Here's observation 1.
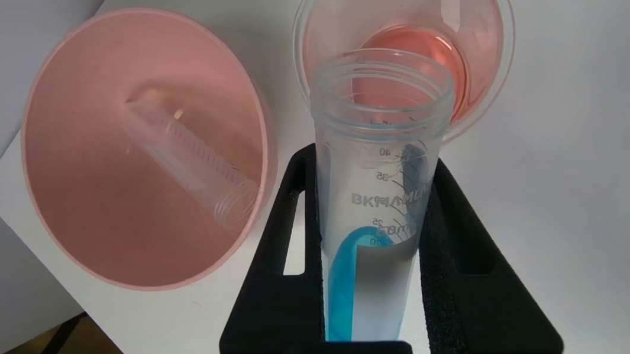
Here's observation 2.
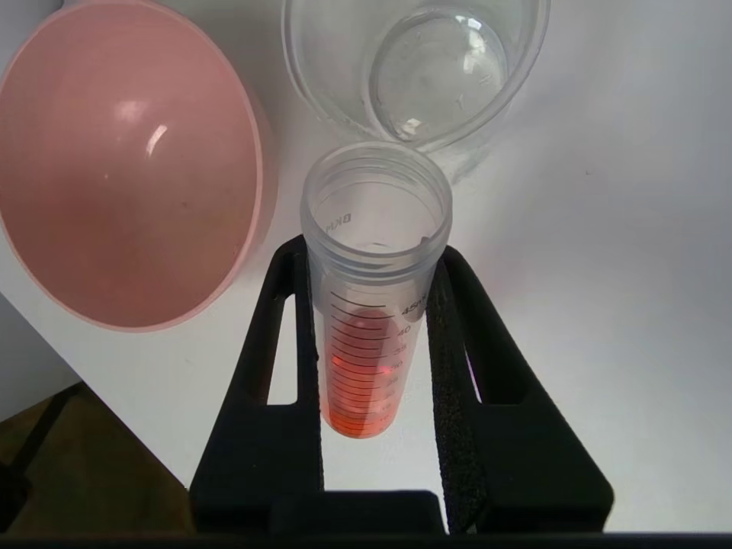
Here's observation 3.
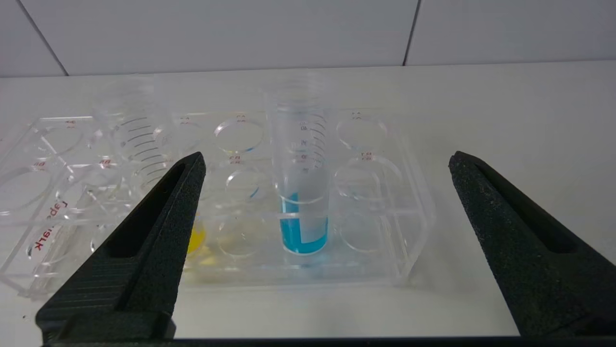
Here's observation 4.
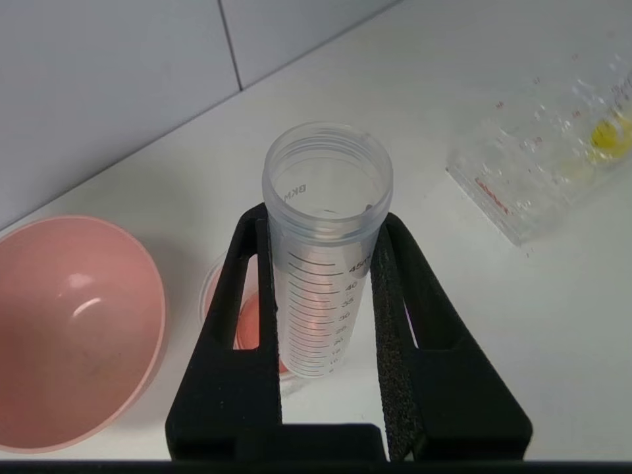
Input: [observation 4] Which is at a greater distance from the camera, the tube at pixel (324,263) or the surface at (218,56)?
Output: The surface at (218,56)
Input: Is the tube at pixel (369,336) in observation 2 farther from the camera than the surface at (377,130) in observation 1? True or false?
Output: True
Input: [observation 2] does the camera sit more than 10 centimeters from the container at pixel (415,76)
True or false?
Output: True
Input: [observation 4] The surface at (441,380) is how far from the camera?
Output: Approx. 7.4 centimeters
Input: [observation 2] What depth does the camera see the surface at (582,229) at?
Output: Approx. 25.0 centimeters
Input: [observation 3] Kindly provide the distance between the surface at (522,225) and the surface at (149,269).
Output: Approx. 9.4 centimeters
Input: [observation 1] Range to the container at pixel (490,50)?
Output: Approx. 22.6 centimeters
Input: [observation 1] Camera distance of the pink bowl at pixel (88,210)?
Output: Approx. 24.1 centimeters
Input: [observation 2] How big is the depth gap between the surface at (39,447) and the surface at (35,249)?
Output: Approx. 99.2 centimeters
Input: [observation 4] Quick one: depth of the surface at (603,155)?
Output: Approx. 35.2 centimeters
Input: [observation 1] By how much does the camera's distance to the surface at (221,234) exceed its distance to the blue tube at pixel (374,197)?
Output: Approx. 14.3 centimeters
